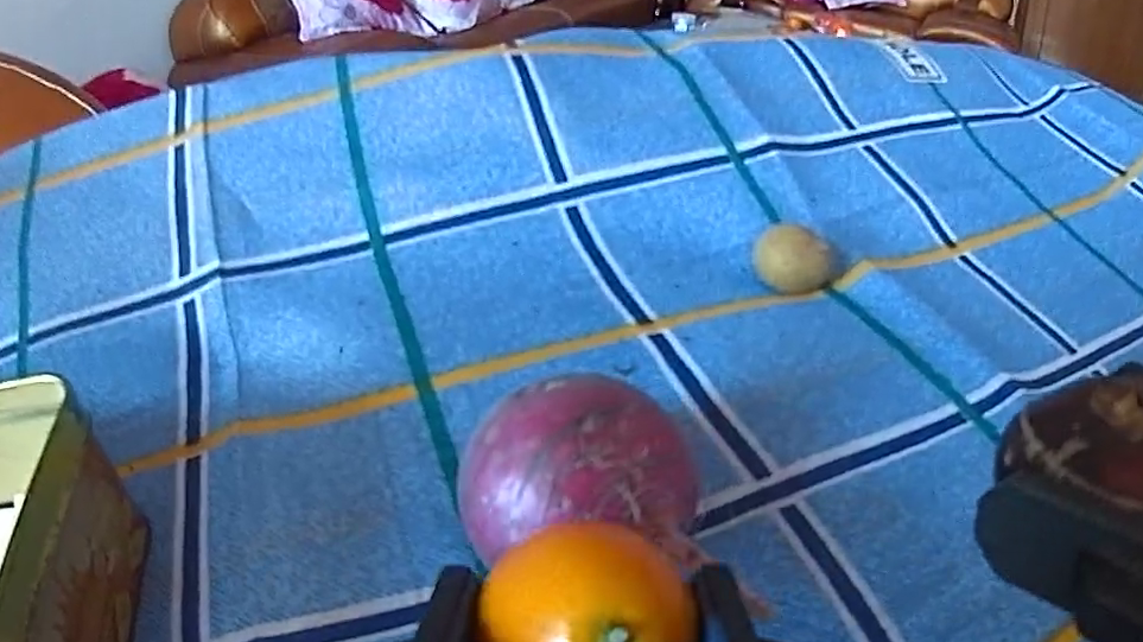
Q1. Rebuilding this photo as paper cutout layers, should the brown fruit @ (1123, 455) be placed in front of the small pale yellow fruit @ (793, 259)?
A1. Yes.

Q2. Relative to the gold tin box @ (49, 544), is steering to the right a move away from or toward it?
A2. Away from.

